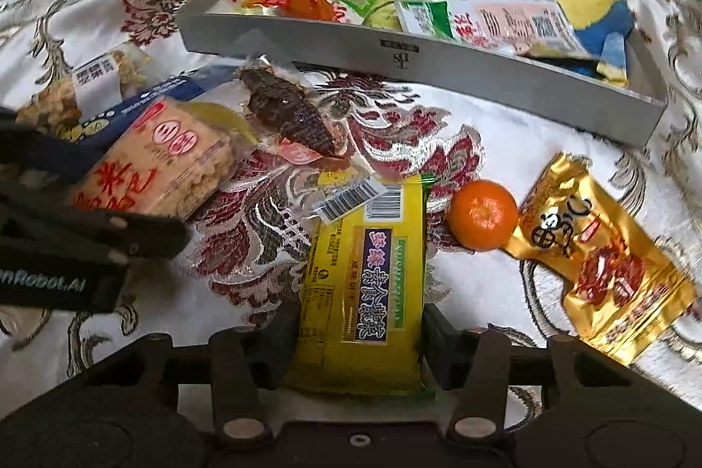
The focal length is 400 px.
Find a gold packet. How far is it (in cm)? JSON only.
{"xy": [604, 272], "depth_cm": 15.4}
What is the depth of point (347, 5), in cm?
26.1
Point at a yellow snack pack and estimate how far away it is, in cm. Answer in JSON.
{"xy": [364, 283], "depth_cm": 13.4}
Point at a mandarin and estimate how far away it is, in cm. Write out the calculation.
Location: (482, 214)
Opposite edges: (469, 250), (495, 182)
Apparent size = sqrt((495 - 469)^2 + (250 - 182)^2) = 73 px
Real size: about 3.3 cm
Distance = focal length * real size / apparent size = 400 * 3.3 / 73 = 18.1 cm
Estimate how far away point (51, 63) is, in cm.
21.6
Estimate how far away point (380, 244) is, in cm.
14.4
